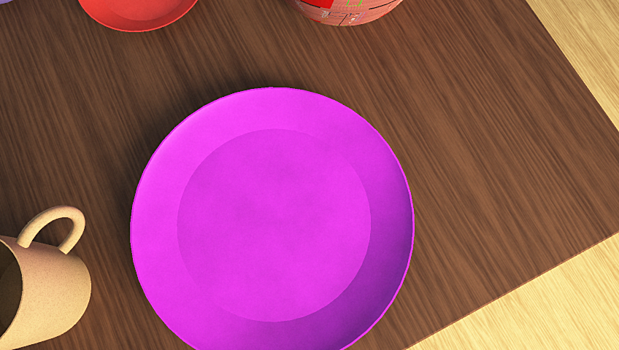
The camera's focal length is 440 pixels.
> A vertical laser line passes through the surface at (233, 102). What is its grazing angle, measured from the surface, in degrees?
approx. 63°
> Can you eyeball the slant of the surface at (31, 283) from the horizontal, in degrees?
approx. 90°
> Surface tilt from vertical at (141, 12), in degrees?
approx. 90°
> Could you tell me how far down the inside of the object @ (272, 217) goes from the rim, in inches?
approx. 0.6in
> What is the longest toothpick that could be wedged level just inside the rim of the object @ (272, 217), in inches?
approx. 10.2in
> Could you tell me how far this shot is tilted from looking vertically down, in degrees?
approx. 14°
